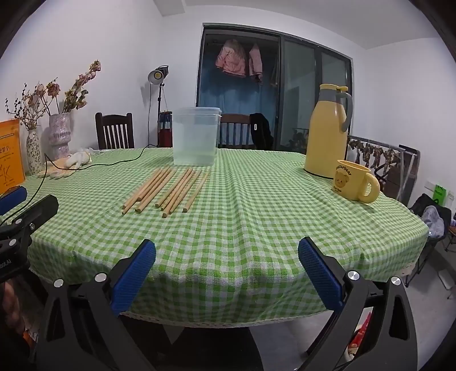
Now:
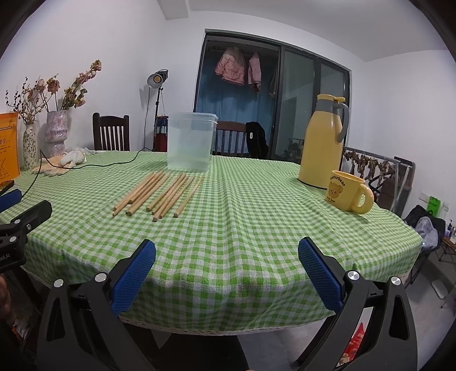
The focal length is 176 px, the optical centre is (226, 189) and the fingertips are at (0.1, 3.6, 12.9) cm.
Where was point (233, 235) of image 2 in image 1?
[242, 227]
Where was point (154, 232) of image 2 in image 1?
[164, 228]
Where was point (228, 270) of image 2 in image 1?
[239, 262]
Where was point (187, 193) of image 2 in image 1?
[195, 187]
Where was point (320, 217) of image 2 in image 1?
[328, 206]
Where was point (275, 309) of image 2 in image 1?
[286, 299]
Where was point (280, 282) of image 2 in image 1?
[291, 273]
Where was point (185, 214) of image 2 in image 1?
[194, 208]
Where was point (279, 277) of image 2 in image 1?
[289, 267]
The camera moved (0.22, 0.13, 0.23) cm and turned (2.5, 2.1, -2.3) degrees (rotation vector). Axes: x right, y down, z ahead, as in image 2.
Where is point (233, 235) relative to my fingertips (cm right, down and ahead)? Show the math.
Match in image 1: (242, 227)
Lens distortion: small
With the camera's turn undone = (242, 227) rotated by (-2.5, -2.1, 2.3) degrees = (234, 236)
Shift in x = 234 − 233 = 1 px, too small to triangulate
Depth ≈ 20.6 cm
Right of the camera = (x − centre x) × depth ÷ focal length = (233 − 226) × 20.6 ÷ 176 = 0.8 cm
Down from the camera = (y − centre y) × depth ÷ focal length = (235 − 189) × 20.6 ÷ 176 = 5.4 cm
Offset = (right, down, depth) − fingertips = (0.8, 5.4, 20.6) − (0.1, 3.6, 12.9) = (0.7, 1.8, 7.7) cm
Is that point where the fingertips would close? no
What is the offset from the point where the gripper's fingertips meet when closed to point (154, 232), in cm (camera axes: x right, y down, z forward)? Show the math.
Match in image 1: (164, 228)
Lens distortion: small
With the camera's turn undone = (164, 228) rotated by (-2.5, -2.1, 2.3) degrees = (154, 234)
Shift in y = 234 − 232 = 2 px, too small to triangulate
Depth ≈ 20.2 cm
Right of the camera ≈ -9.1 cm
Down from the camera ≈ 5.4 cm
Offset = (right, down, depth) − fingertips = (-9.1, 5.4, 20.2) − (0.1, 3.6, 12.9) = (-9.2, 1.8, 7.3) cm
Is that point where the fingertips would close? no
